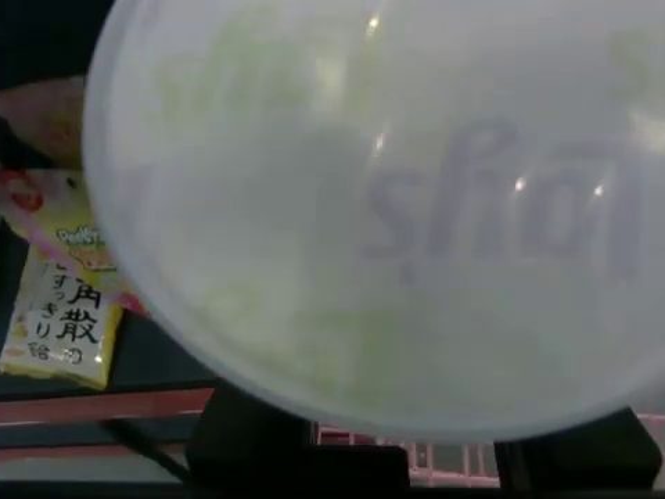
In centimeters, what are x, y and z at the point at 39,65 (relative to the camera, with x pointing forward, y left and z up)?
(45.9, 28.6, 18.0)

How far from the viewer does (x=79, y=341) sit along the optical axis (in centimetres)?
47.8

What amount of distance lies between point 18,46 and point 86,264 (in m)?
0.228

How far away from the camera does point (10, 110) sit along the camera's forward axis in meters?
0.369

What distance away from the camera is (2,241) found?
579 millimetres

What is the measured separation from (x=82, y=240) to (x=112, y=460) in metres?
0.735

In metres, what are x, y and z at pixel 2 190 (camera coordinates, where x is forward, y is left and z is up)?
(0.357, 0.250, 0.045)

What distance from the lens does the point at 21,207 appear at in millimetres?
360

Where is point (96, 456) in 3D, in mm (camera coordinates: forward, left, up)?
(915, 462, -407)

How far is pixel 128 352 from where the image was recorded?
480 millimetres

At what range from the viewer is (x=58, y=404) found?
48.4 centimetres

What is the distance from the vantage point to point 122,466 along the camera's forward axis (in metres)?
0.902

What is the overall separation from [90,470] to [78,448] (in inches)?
2.20

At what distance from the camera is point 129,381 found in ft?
1.538

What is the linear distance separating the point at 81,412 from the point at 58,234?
0.749 feet

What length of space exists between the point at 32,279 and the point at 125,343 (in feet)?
0.428

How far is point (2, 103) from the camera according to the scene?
366mm
